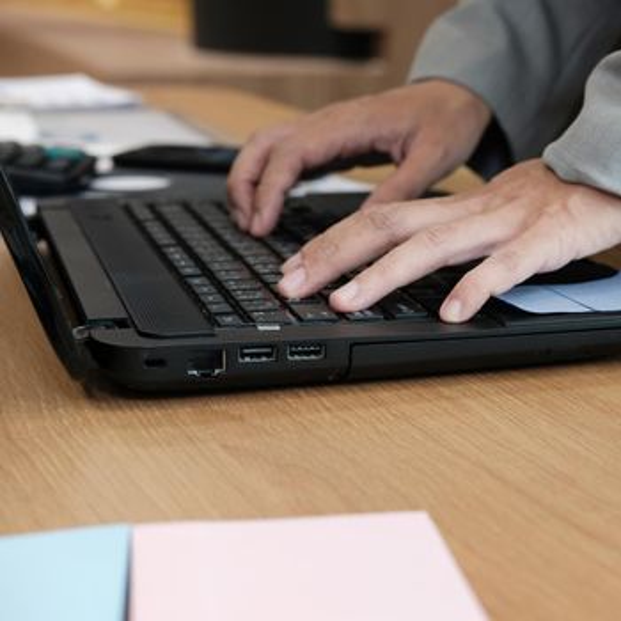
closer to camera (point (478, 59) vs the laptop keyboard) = laptop keyboard
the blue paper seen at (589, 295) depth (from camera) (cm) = 98.1
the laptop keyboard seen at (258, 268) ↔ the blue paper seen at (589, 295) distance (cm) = 18.6
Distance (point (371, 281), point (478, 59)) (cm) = 42.1
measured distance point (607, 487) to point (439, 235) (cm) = 21.5
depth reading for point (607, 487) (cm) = 82.2
